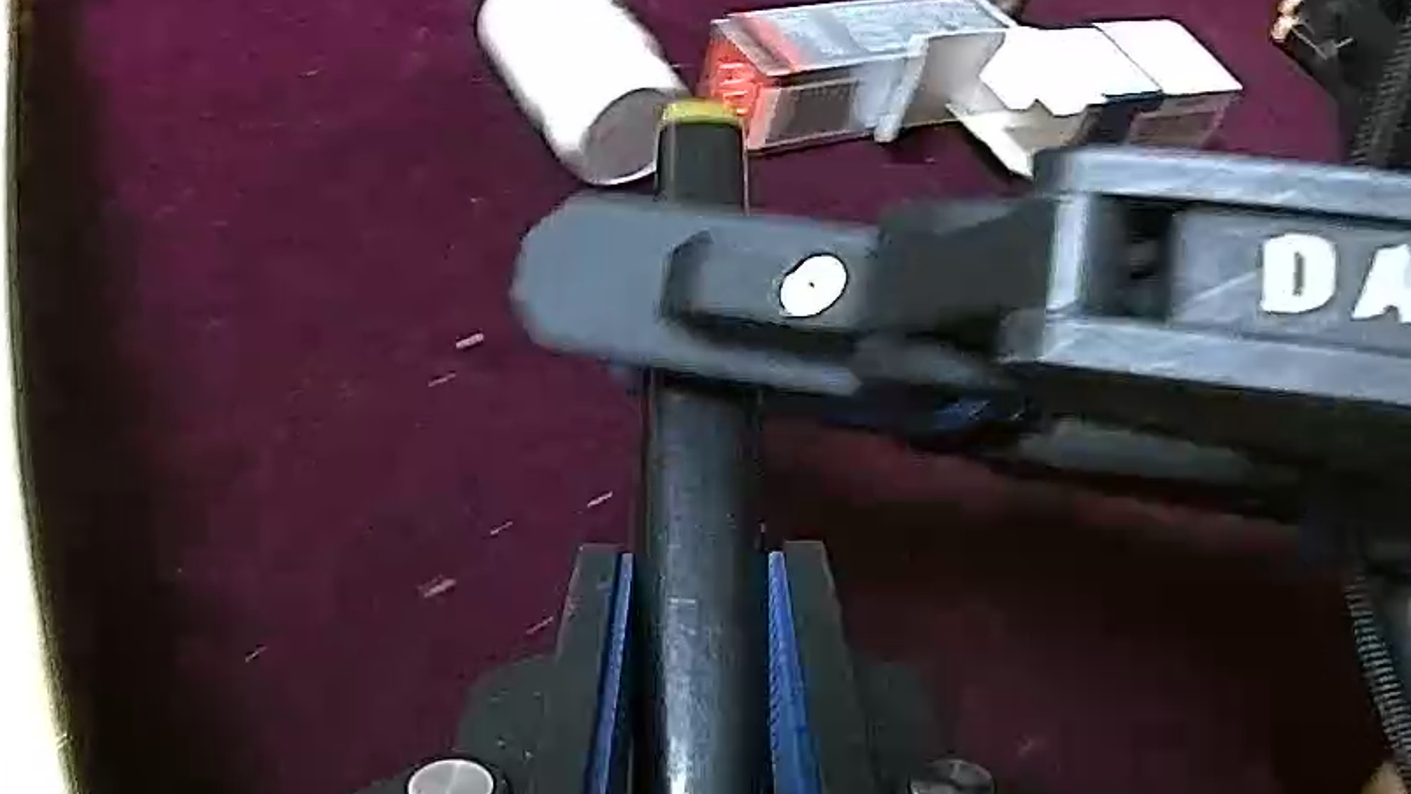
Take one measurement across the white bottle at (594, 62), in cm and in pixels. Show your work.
Real size ≈ 3.6 cm
Edges: (524, 113), (643, 27)
Apparent size = √((643 - 524)² + (113 - 27)²) = 147 px
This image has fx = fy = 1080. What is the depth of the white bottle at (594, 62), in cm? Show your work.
Depth = focal length × real size / apparent size = 1080 × 3.6 / 147 = 26.4 cm
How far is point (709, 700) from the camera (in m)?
0.10
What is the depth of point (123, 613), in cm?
16.7
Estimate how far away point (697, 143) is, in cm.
16.2
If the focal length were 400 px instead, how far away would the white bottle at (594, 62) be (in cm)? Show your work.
Depth = focal length × real size / apparent size = 400 × 3.6 / 147 = 9.8 cm
